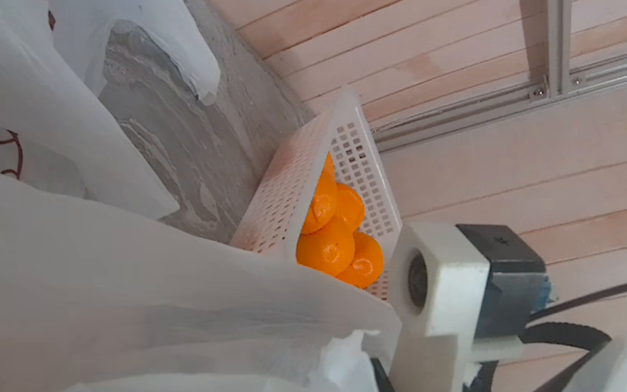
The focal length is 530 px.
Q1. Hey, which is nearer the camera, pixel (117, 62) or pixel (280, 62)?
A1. pixel (117, 62)

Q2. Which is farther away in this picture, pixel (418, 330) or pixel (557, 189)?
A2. pixel (557, 189)

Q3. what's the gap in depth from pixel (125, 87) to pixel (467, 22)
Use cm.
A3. 27.5 centimeters

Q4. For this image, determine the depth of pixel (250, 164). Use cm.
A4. 60.1 centimeters

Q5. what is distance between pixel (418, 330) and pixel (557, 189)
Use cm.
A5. 72.1 centimeters

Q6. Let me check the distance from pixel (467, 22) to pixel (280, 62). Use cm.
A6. 25.9 centimeters

